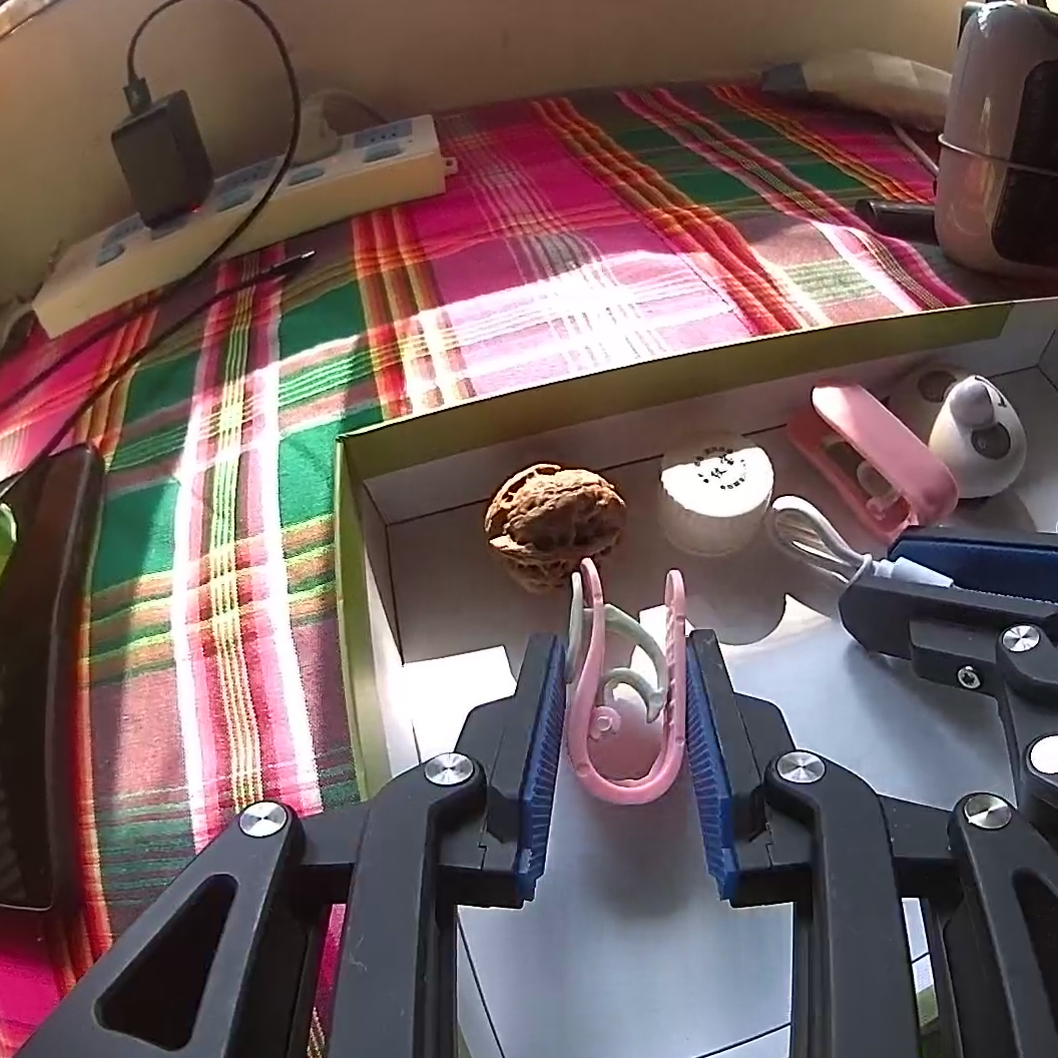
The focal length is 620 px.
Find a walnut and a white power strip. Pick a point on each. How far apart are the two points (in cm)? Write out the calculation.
Walnut: pixel (551, 519), depth ≈ 12.8 cm
White power strip: pixel (379, 166), depth ≈ 25.7 cm
Gap across the image ≈ 19.6 cm
Depth gap = 25.7 − 12.8 = 12.9 cm
Total distance = √(gap across the image² + depth gap²) = √(19.6² + 12.9²) = 23.5 cm
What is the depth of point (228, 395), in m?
0.19
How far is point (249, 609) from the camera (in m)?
0.14
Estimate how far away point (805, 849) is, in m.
0.07
